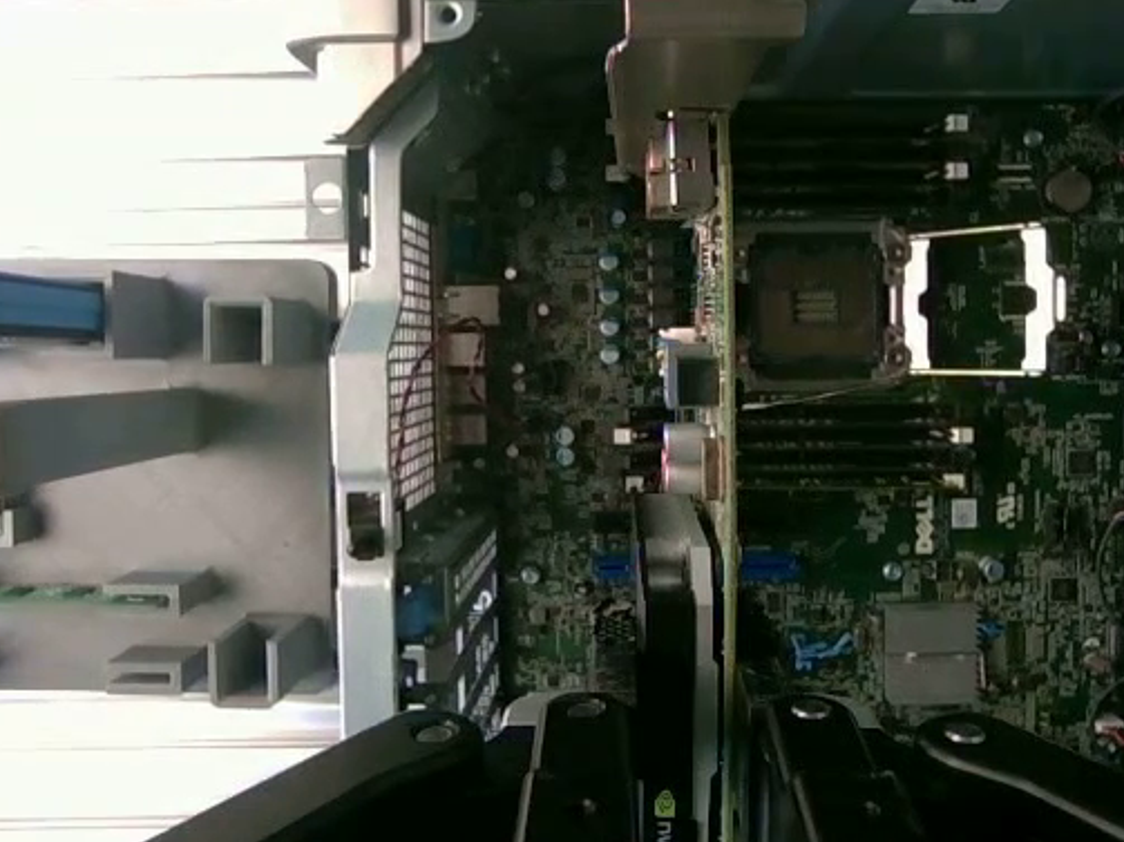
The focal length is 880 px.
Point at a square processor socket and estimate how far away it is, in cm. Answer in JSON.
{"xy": [825, 284], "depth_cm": 39.3}
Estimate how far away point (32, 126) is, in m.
0.42
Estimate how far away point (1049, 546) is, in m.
0.40
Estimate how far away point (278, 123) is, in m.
0.42
